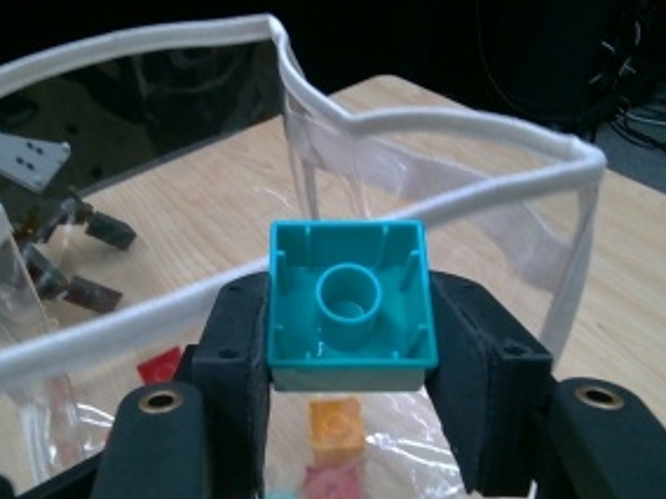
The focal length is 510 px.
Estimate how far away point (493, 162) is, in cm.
51.9
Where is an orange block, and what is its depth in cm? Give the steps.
Position in the image: (336, 432)
Edges: (310, 432), (363, 429)
Size in pixels = √((363 − 310)² + (432 − 429)²) = 53 px
Real size ≈ 3.2 cm
Depth = focal length × real size ÷ size in pixels = 510 × 3.2 ÷ 53 = 30.8 cm
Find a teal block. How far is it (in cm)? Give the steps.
Position in the image: (350, 329)
Edges: (352, 221), (352, 390)
Size in pixels = 390 − 221 = 169 px
Real size ≈ 3.5 cm
Depth = focal length × real size ÷ size in pixels = 510 × 3.5 ÷ 169 = 10.6 cm
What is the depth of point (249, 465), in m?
0.075
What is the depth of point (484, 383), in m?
0.074
